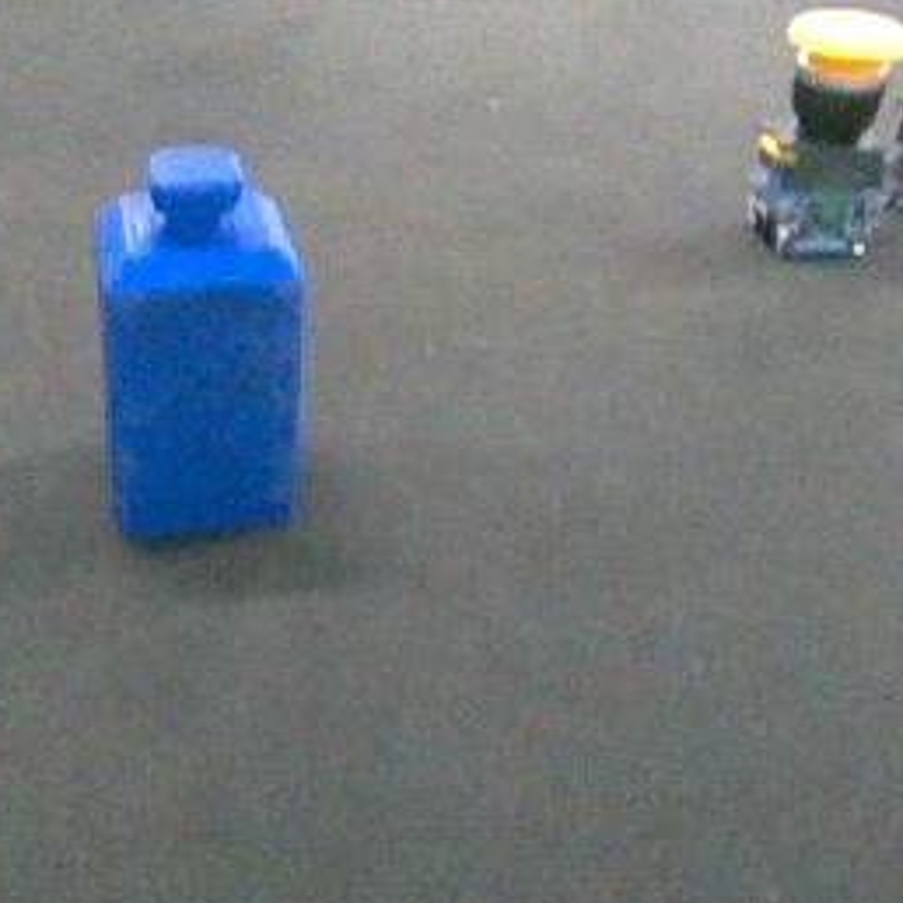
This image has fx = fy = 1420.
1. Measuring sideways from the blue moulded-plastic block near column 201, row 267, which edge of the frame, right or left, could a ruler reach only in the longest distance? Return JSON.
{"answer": "right"}
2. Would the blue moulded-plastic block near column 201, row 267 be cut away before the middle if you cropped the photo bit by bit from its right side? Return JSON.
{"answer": "no"}
